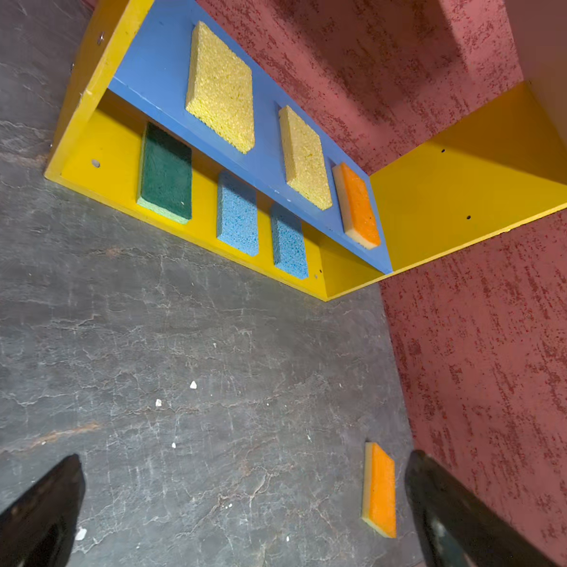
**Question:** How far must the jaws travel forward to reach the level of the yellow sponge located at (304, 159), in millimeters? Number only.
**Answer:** 374

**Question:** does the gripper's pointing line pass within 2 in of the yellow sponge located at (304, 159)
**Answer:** Nope

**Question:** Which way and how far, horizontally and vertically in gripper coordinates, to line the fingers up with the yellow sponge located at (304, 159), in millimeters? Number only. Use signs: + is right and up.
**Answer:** (81, 38)

